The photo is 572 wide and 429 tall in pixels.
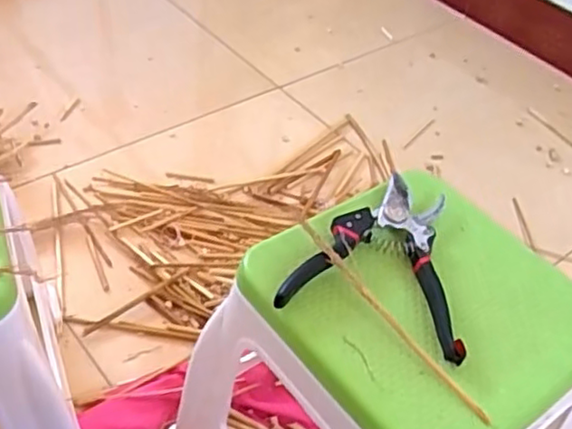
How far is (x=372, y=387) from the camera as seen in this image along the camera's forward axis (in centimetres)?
48.8

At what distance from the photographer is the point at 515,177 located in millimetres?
1200

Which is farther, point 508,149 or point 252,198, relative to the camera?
point 508,149

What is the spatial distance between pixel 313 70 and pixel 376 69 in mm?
129

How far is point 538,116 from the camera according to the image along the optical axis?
4.340 ft

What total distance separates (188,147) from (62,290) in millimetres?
352

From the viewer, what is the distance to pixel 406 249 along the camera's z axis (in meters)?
0.568

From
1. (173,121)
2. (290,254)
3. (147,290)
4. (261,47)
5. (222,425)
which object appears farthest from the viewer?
(261,47)

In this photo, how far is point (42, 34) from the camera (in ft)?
4.733

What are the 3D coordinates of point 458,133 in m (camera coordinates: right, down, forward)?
(0.319, -0.150, 1.262)

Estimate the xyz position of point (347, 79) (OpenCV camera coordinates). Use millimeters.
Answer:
(123, -269, 1347)

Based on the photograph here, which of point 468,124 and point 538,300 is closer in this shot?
point 538,300

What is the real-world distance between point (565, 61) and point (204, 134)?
31.63 inches

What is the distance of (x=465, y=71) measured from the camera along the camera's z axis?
1.407 metres

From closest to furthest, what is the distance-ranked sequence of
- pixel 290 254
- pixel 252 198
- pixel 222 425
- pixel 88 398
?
pixel 290 254 < pixel 222 425 < pixel 88 398 < pixel 252 198

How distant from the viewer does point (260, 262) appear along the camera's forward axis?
0.552 meters

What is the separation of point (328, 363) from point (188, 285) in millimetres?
457

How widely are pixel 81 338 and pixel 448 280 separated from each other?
19.84 inches

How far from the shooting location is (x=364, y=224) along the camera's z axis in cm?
57.3

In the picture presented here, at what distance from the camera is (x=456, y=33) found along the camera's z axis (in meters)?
1.494

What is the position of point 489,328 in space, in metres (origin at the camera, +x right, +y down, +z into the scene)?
(0.162, 0.090, 0.544)

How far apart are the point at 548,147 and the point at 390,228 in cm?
79.8
